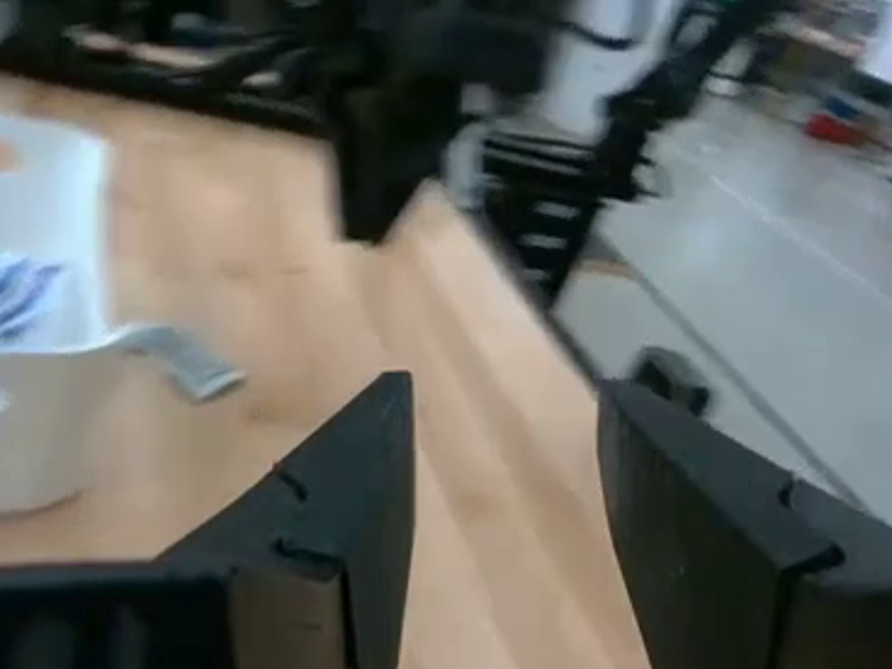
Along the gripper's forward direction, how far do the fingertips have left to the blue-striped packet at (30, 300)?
9.3 inches.
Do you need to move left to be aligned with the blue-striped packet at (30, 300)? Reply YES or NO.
YES.
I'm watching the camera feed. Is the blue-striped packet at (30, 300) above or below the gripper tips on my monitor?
Above.
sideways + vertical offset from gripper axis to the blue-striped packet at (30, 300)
7.9 inches left, then 3.1 inches down.
